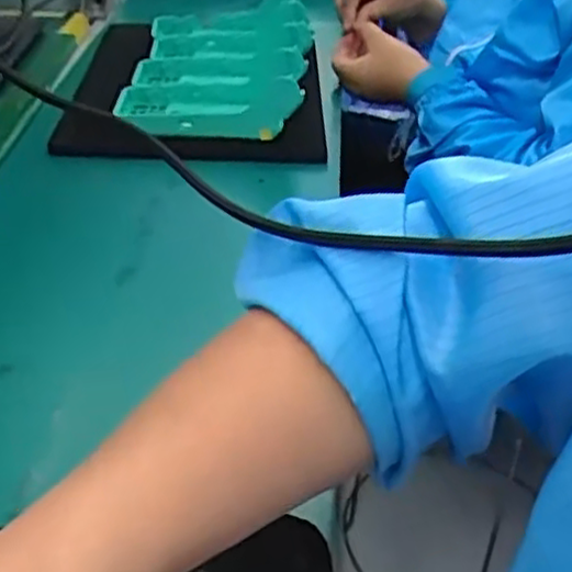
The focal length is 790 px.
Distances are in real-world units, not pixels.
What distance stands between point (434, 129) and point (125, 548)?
605 millimetres

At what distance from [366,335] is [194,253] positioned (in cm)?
32.3

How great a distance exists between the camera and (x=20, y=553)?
0.746 ft

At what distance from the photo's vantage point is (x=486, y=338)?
255mm

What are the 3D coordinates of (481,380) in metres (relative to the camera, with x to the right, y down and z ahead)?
(0.065, 0.032, 0.261)

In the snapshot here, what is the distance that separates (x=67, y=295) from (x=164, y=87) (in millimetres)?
305

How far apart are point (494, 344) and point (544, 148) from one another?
49.6cm

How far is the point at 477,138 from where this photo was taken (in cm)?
73.0

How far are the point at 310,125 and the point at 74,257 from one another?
0.854ft

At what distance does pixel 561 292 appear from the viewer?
248mm

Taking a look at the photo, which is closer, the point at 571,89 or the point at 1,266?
the point at 1,266

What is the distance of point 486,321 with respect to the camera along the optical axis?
256 mm

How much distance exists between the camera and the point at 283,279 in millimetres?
306

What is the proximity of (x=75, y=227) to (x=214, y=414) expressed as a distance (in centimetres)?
37.4

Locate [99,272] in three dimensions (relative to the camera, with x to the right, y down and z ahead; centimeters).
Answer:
(-13.3, -0.9, 56.6)

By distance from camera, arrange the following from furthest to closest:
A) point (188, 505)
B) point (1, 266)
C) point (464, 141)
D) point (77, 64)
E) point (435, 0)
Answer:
1. point (435, 0)
2. point (77, 64)
3. point (464, 141)
4. point (1, 266)
5. point (188, 505)

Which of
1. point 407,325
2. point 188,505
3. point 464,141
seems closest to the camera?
point 188,505

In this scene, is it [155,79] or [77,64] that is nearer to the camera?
[155,79]

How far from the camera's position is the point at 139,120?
0.734 m

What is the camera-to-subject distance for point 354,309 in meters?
0.277

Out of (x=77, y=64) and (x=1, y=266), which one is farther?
(x=77, y=64)

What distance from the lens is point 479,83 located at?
0.775 m

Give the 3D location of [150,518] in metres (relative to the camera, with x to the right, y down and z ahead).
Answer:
(-0.042, 0.072, 0.241)
